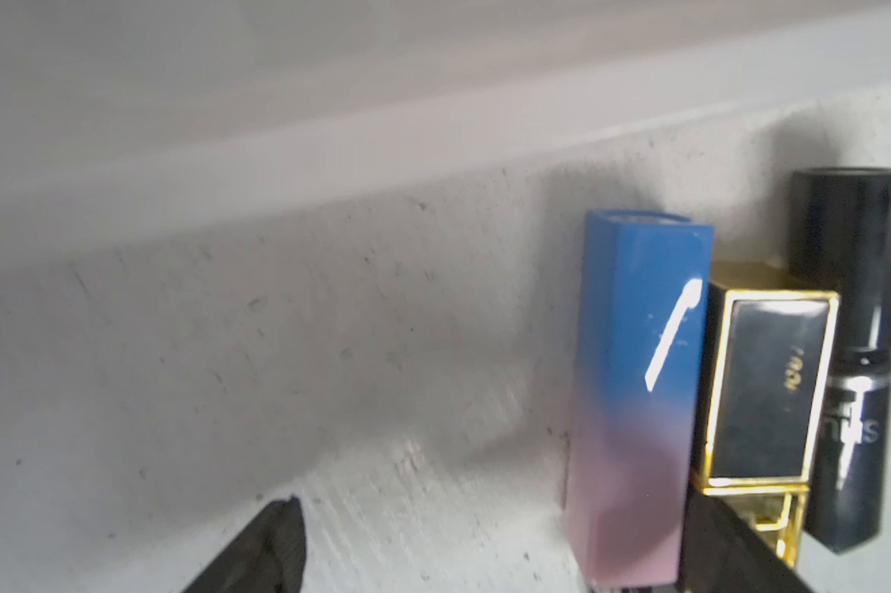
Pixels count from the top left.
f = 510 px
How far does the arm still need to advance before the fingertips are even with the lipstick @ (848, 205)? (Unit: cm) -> 3.2 cm.
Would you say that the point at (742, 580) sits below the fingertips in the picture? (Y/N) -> Y.
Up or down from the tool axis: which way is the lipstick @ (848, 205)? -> Up.
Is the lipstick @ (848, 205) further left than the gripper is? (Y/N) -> N.
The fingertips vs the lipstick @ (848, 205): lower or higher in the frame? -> Lower.
